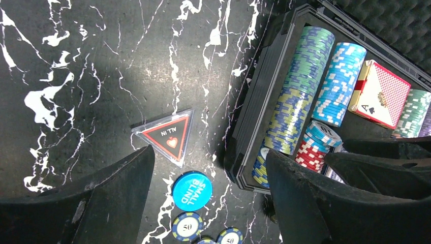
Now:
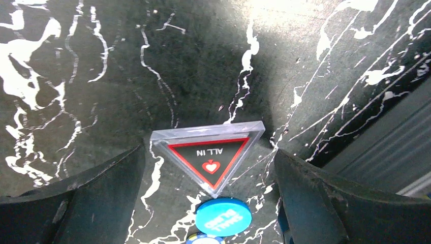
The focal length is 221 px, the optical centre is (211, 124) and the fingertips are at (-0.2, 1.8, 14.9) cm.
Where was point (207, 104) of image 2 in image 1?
[160, 104]
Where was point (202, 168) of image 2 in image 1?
[167, 144]
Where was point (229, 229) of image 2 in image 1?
[199, 199]
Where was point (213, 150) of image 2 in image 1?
[170, 129]
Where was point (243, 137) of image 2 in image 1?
[186, 116]
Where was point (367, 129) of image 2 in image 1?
[248, 100]
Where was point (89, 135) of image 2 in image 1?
[89, 143]
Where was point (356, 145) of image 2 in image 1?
[248, 111]
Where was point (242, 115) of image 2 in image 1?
[181, 106]
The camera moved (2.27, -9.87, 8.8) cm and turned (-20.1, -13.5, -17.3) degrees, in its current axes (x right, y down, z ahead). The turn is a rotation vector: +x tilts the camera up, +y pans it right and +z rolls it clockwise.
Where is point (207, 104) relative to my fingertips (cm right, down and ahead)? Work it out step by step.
In image 1: (160, 104)
Lens distortion: small
With the camera's turn undone = (160, 104) rotated by (20.1, 13.5, 17.3) degrees = (231, 14)
Parallax in y = 14 - 104 = -90 px
Pixels from centre = 14 - 124 = -110 px
Depth = (focal length × move down - pixels from centre × move ahead) / parallax = (221 × (-9.87) - (-110) × 8.8) / (-90) = (-2181.27 - (-968)) / (-90) = -1213.27 / (-90) = 13.5 cm
Right of the camera = (x - centre x) × depth / focal length = (207 - 211) × 13.5 / 221 = -0.2 cm
Down from the camera = (y - centre y) × depth / focal length = (104 - 124) × 13.5 / 221 = -1.2 cm
Offset = (right, down, depth) - fingertips = (-0.2, -1.2, 13.5) - (-0.2, 1.8, 14.9) = (0.0, -3.0, -1.4) cm
Would closing now pinch that exact spot? no
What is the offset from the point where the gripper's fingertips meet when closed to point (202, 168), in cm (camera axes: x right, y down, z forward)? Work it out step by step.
In image 1: (167, 144)
Lens distortion: small
With the camera's turn undone = (167, 144) rotated by (20.1, 13.5, 17.3) degrees = (227, 60)
Parallax in y = 60 - 168 = -108 px
Pixels from centre = 60 - 124 = -64 px
Depth = (focal length × move down - pixels from centre × move ahead) / parallax = (221 × (-9.87) - (-64) × 8.8) / (-108) = (-2181.27 - (-563.2)) / (-108) = -1618.07 / (-108) = 15.0 cm
Right of the camera = (x - centre x) × depth / focal length = (202 - 211) × 15.0 / 221 = -0.6 cm
Down from the camera = (y - centre y) × depth / focal length = (168 - 124) × 15.0 / 221 = 3.0 cm
Offset = (right, down, depth) - fingertips = (-0.6, 3.0, 15.0) - (-0.2, 1.8, 14.9) = (-0.4, 1.2, 0.1) cm
Would closing now pinch that exact spot? yes
